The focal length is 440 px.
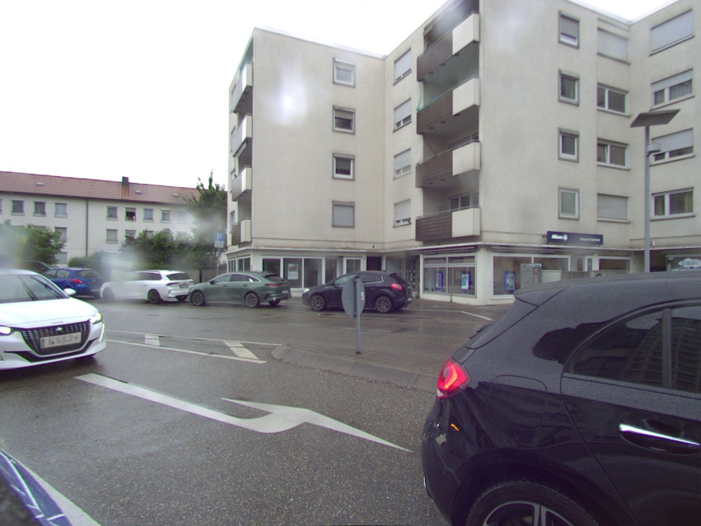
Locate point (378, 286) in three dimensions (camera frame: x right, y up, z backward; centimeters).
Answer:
(101, -82, -1539)

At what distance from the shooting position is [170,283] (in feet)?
63.6

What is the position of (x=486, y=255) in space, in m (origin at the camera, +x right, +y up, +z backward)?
(5.85, 0.30, -18.54)

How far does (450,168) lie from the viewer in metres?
20.2

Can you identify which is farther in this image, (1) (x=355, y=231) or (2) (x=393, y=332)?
(1) (x=355, y=231)

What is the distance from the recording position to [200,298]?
60.7 feet

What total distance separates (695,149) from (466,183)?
10.5 meters

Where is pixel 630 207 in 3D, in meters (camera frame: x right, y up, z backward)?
(14.82, 2.88, -22.59)

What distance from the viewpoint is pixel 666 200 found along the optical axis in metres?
23.9

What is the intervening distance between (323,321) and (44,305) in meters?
7.39

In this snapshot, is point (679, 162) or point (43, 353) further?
point (679, 162)

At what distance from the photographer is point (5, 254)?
32.0 m

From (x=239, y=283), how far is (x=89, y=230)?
42.0 m

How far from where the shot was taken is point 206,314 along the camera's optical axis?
49.8 ft

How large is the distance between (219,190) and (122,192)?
22.9 m

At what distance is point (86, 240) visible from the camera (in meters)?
50.8

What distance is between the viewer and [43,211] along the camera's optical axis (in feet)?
162

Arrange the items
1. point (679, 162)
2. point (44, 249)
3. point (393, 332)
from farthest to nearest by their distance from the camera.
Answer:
point (44, 249) → point (679, 162) → point (393, 332)

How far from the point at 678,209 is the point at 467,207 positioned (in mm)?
12458

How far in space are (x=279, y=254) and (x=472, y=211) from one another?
427 inches

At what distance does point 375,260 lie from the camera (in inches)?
1178

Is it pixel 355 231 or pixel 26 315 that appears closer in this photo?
pixel 26 315

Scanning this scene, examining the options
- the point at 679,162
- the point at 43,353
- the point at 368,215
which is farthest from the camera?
the point at 368,215
